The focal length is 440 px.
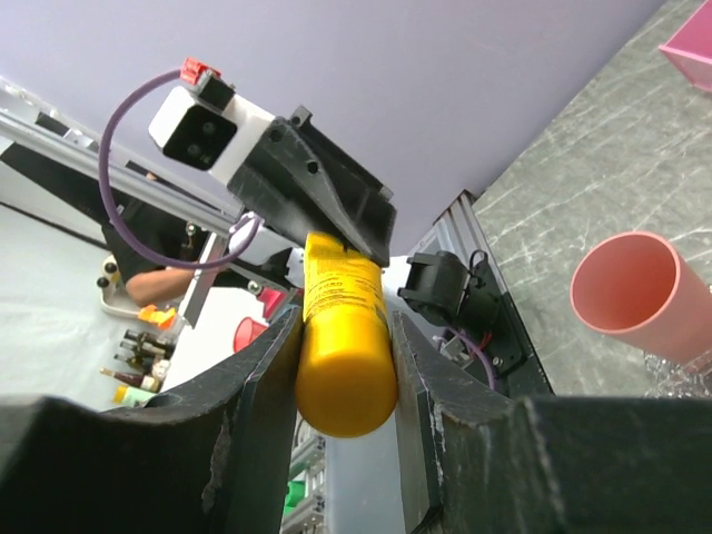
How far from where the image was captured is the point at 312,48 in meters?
0.68

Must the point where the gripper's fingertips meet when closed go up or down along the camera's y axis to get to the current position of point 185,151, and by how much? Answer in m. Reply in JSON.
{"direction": "up", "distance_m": 0.092}

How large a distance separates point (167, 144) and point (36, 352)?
114.07 inches

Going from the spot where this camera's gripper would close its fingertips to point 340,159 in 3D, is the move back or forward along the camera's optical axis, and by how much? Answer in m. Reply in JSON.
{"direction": "forward", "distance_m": 0.157}

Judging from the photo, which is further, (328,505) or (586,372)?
(328,505)

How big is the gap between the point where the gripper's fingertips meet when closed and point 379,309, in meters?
0.01

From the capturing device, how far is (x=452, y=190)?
84.1 centimetres

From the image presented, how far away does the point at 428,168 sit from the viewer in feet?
2.65

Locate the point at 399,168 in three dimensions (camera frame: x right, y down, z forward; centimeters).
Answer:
(6.6, -17.7, 80.8)

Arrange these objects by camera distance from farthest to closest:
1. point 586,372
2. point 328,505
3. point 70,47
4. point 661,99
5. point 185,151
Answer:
point 328,505 > point 70,47 > point 661,99 > point 586,372 > point 185,151

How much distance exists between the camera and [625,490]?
0.03 metres

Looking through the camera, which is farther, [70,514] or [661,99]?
[661,99]

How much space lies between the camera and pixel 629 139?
1.846 ft

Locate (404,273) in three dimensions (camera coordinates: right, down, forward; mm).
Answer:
(54, 12, 586)

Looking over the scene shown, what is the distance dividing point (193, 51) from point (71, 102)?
0.754 feet

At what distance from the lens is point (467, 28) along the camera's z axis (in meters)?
0.66

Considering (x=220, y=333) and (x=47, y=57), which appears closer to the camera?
(x=47, y=57)

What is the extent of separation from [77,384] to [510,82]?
2.81 m

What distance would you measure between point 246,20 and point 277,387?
689 millimetres

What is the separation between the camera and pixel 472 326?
609mm

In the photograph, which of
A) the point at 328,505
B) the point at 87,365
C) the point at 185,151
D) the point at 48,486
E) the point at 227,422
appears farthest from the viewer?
the point at 87,365

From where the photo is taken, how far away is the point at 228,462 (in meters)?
0.07

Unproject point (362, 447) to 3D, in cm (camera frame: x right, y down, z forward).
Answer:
(-0.3, 32.6, 77.7)

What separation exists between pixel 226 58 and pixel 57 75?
272 millimetres

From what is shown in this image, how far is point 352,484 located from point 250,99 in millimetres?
677

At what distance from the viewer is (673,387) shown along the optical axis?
397 millimetres

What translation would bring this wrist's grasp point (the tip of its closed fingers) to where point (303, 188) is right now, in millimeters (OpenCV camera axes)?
(-32, -65, 122)
